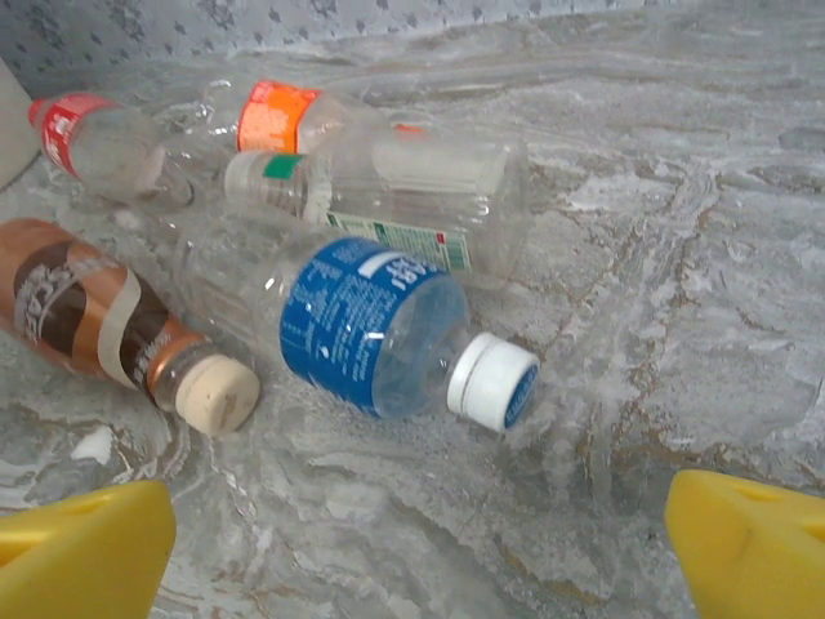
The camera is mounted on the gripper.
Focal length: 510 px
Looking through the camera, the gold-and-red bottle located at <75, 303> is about 0.212m away.
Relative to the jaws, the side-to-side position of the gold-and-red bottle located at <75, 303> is 0.145m to the left.
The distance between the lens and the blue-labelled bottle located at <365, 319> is 0.172m.
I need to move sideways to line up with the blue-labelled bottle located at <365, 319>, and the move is 0.017m to the left.
